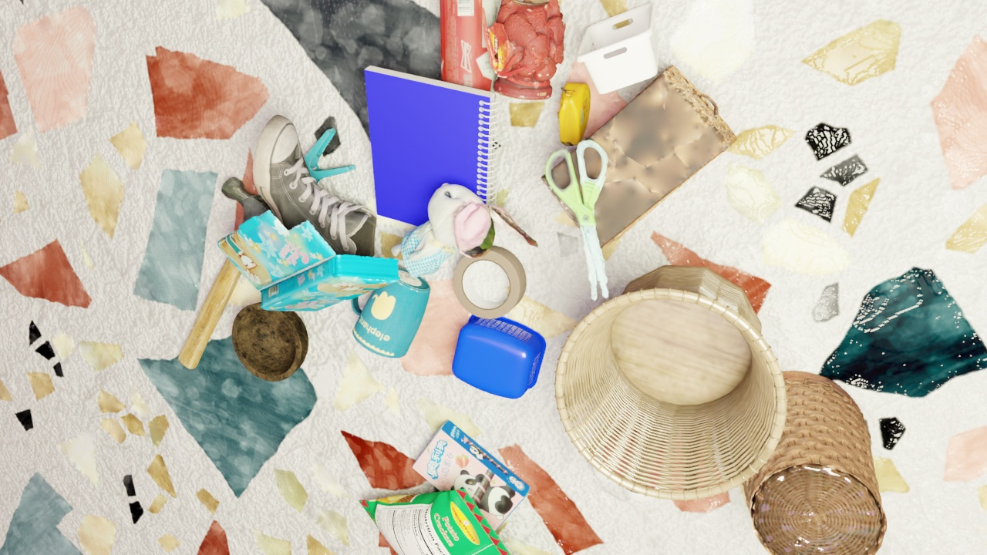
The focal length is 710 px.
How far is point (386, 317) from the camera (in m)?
0.93
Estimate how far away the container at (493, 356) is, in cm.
94.5
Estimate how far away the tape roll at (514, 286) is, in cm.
93.5
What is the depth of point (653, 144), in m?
0.74
